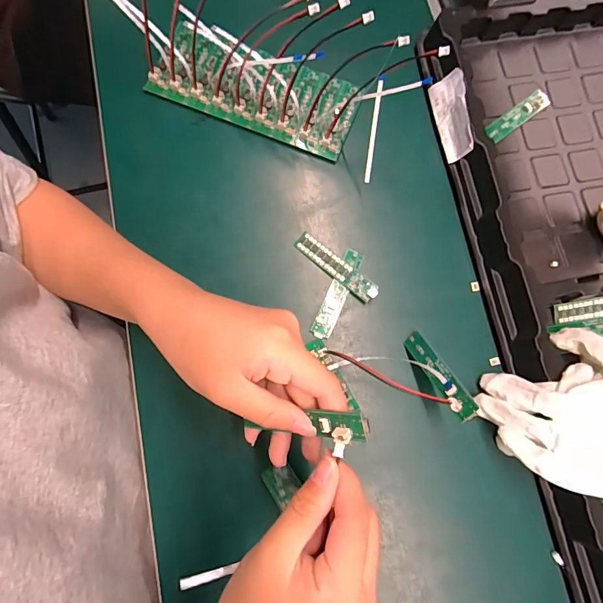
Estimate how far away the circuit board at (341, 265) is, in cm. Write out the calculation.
Edge pixels: (300, 235), (374, 298)
True size ≈ 8.6 cm
Size in the image = √((374 - 300)² + (298 - 235)²) = 97 px
Focal length ≈ 390 px
Depth = focal length · true size / size in the image = 390 · 8.6 / 97 = 34.6 cm
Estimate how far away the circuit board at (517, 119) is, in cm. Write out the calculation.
Edge pixels: (487, 137), (546, 95)
True size ≈ 6.9 cm
Size in the image = √((546 - 487)² + (137 - 95)²) = 72 px
Depth = focal length · true size / size in the image = 390 · 6.9 / 72 = 37.4 cm
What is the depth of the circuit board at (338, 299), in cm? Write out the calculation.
Edge pixels: (356, 251), (318, 338)
True size ≈ 8.3 cm
Size in the image = √((356 - 318)² + (338 - 251)²) = 95 px
Depth = focal length · true size / size in the image = 390 · 8.3 / 95 = 34.1 cm
